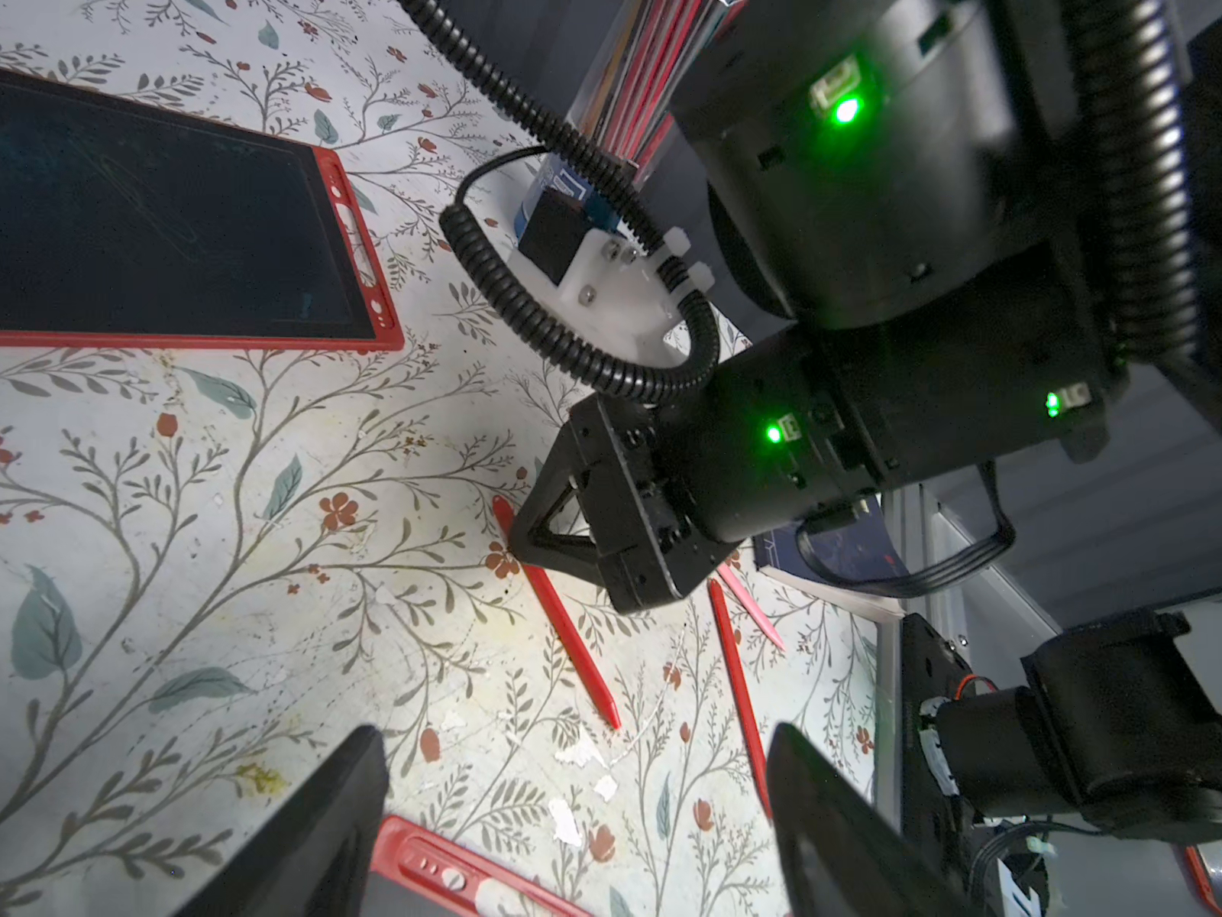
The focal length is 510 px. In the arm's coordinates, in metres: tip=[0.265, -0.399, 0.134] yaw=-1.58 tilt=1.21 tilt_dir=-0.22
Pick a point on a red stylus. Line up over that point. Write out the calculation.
Red stylus: pixel (600, 695)
Where the gripper would land: (403, 819)
Offset right in the picture ≈ 0.081 m
Offset up in the picture ≈ 0.049 m
Picture right, in the arm's axes = (cos(yaw), sin(yaw)) = (cos(-1.58), sin(-1.58)) = (-0.009, -1.000)
Picture up, in the arm's axes = (-sin(yaw), cos(yaw)) = (1.000, -0.009)
Move = offset right × picture right + offset up × picture up = 0.081 × (-0.009, -1.000) + 0.049 × (1.000, -0.009) = (0.048, -0.081) m
New position = tip + move = (0.265, -0.399) + (0.048, -0.081) = (0.313, -0.480) m
Length of the move = √(0.048² + (-0.081)²) = 0.094 m
Lined up before the move (within 0.02 m)? 0.094 ≥ 0.02, so no
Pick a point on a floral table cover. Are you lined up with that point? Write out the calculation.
Floral table cover: pixel (178, 562)
Where the gripper would land: (403, 819)
Offset right in the picture ≈ -0.092 m
Offset up in the picture ≈ 0.065 m
Picture right, in the arm's axes = (cos(yaw), sin(yaw)) = (cos(-1.58), sin(-1.58)) = (-0.009, -1.000)
Picture up, in the arm's axes = (-sin(yaw), cos(yaw)) = (1.000, -0.009)
Move = offset right × picture right + offset up × picture up = -0.092 × (-0.009, -1.000) + 0.065 × (1.000, -0.009) = (0.066, 0.091) m
New position = tip + move = (0.265, -0.399) + (0.066, 0.091) = (0.331, -0.308) m
Length of the move = √(0.066² + 0.091²) = 0.112 m
Lined up (within 0.02 m)? 0.112 ≥ 0.02, so no
